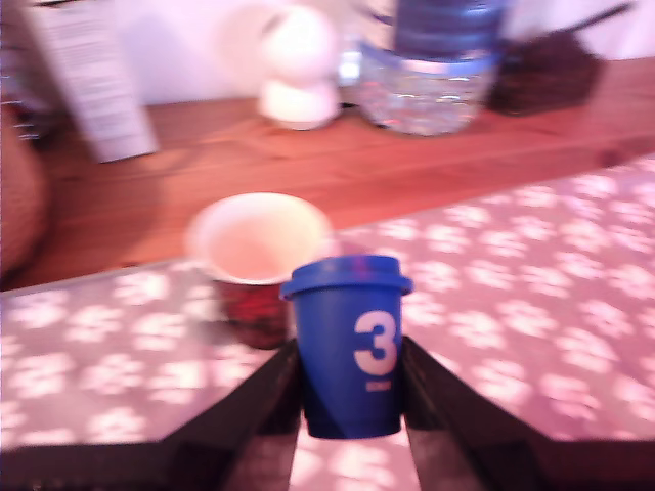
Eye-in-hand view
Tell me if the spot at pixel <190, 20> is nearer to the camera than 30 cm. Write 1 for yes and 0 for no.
0
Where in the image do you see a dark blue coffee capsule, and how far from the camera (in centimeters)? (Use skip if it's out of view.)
<349, 343>, 10.8 cm
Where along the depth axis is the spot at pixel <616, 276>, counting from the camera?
36.2 cm
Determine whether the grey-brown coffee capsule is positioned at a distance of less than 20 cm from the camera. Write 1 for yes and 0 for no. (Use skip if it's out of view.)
skip
